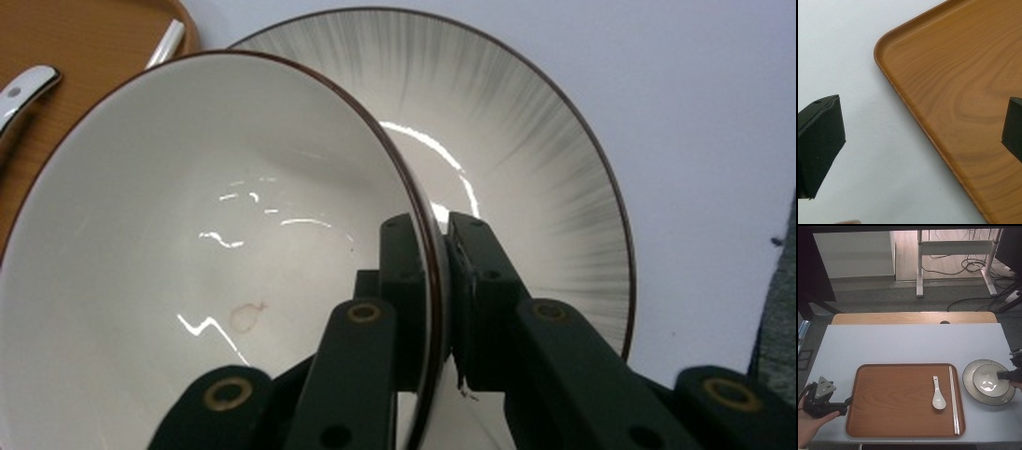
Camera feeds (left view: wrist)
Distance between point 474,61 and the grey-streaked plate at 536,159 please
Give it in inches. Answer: It's about 1.6 inches.
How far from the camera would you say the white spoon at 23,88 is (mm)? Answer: 193 millimetres from the camera.
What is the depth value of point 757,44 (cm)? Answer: Depth: 14.9 centimetres.
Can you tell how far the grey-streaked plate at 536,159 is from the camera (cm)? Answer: It's roughly 13.6 centimetres from the lens.
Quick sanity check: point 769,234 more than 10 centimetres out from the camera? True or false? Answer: True
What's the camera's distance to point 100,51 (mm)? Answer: About 203 millimetres.
